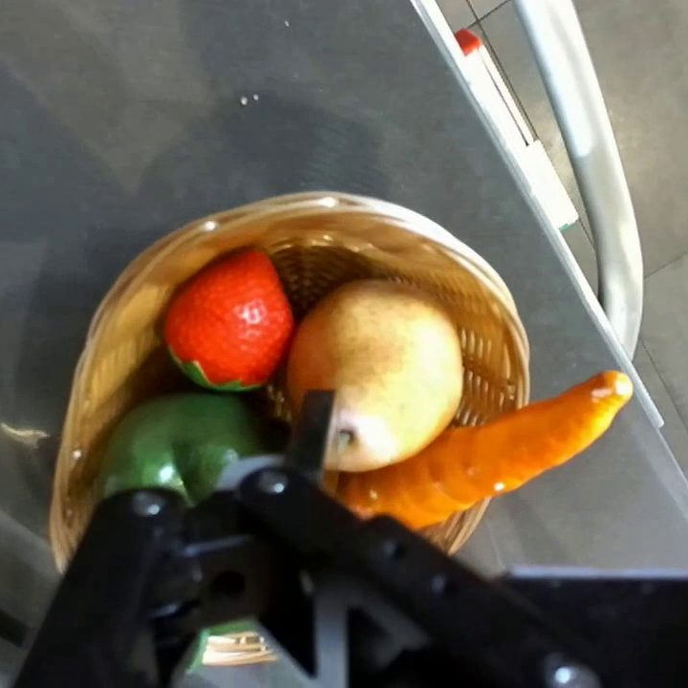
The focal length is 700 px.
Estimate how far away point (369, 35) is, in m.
0.229
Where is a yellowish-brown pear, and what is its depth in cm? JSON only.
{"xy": [375, 359], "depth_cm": 21.8}
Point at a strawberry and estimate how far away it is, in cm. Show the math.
Position in the image: (232, 320)
Endpoints: (195, 273), (272, 373)
Apparent span = √((272 − 195)² + (373 − 273)²) = 126 px
Real span ≈ 4.1 cm
Distance = focal length × real span ÷ apparent span = 700 × 4.1 ÷ 126 = 22.8 cm
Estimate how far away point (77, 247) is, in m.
0.254
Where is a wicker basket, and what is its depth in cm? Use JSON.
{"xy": [489, 359], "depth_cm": 25.3}
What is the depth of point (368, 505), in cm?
24.0
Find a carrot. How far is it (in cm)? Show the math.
Position in the image: (494, 454)
Endpoints: (477, 425), (504, 492)
Apparent span = √((504 − 477)² + (492 − 425)²) = 72 px
Real span ≈ 2.3 cm
Distance = focal length × real span ÷ apparent span = 700 × 2.3 ÷ 72 = 22.4 cm
